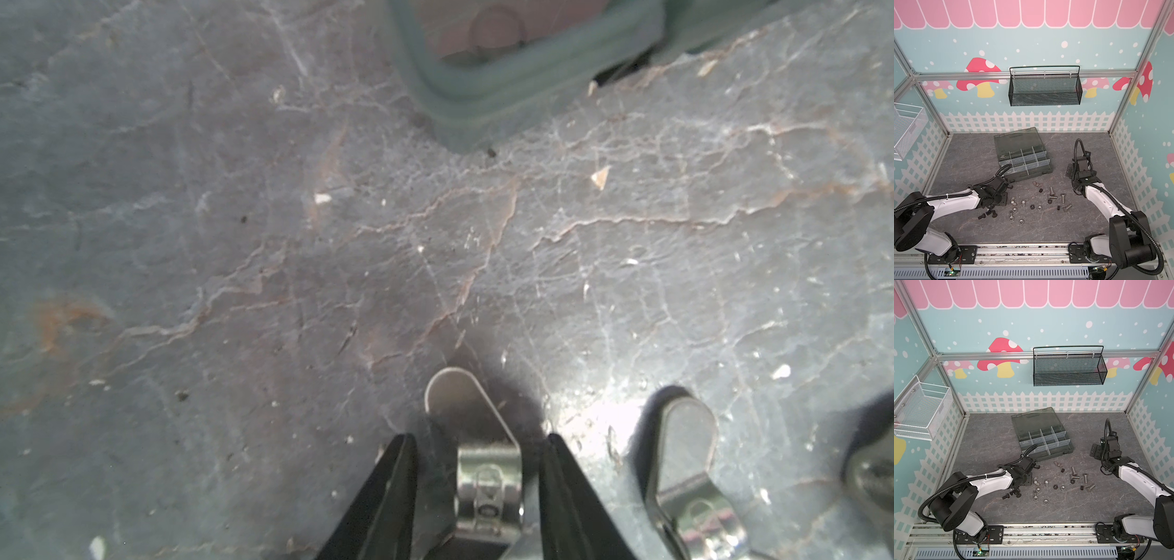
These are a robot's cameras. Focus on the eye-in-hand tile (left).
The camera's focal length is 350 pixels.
Input: Please tell me the depth of the silver wing nut located at column 488, row 476 as seen from the camera.
1. 9.1 centimetres
2. 4.2 centimetres
Output: 1
Input: How far apart are point column 172, row 323 and the silver wing nut located at column 488, row 476 in real space, point to point?
1. 14.4 centimetres
2. 22.5 centimetres
3. 35.1 centimetres
4. 9.2 centimetres
Output: 4
Input: How far back from the lens is point column 248, row 67?
1. 5.1 centimetres
2. 9.4 centimetres
3. 2.7 centimetres
4. 17.4 centimetres
Output: 2
Input: Checking: how far is point column 125, row 441 from point column 160, row 153?
1. 7.3 centimetres
2. 15.7 centimetres
3. 3.4 centimetres
Output: 1
